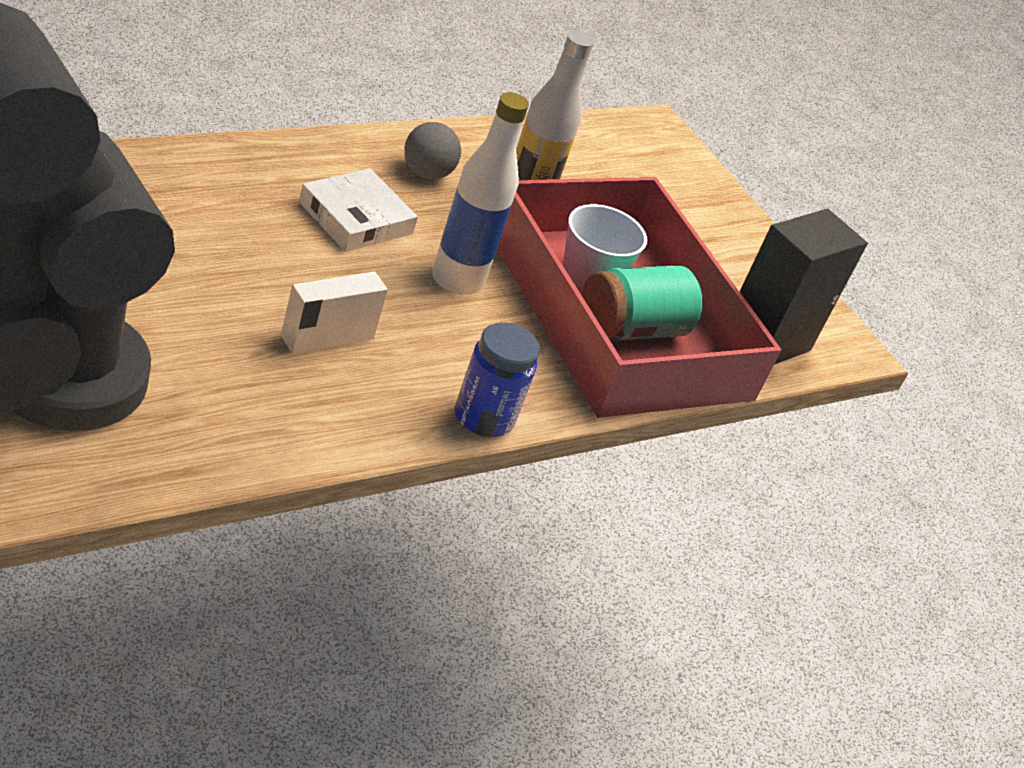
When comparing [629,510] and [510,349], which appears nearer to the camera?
[510,349]

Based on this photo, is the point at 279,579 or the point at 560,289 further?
the point at 279,579

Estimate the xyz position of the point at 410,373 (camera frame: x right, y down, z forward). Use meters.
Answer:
(-0.102, -0.011, 1.561)

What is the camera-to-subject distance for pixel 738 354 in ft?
5.27

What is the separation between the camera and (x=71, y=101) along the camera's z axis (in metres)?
1.14

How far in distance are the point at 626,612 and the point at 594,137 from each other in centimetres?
76.8

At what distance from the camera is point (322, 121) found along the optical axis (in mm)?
3116

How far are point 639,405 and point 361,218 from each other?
0.37 meters

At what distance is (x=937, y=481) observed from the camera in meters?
2.81

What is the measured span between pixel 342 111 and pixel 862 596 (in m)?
1.44

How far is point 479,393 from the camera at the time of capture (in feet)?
4.87

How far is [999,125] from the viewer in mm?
3927

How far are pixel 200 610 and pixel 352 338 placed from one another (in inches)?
29.18

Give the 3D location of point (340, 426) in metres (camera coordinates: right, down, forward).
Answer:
(-0.164, 0.041, 1.478)

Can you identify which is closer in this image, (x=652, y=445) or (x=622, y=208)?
(x=622, y=208)

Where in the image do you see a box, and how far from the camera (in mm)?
[333, 312], 1522 mm

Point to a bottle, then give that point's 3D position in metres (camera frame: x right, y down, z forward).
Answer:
[481,203], at (-0.031, -0.186, 1.597)

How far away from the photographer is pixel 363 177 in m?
1.74

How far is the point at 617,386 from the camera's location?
5.131 ft
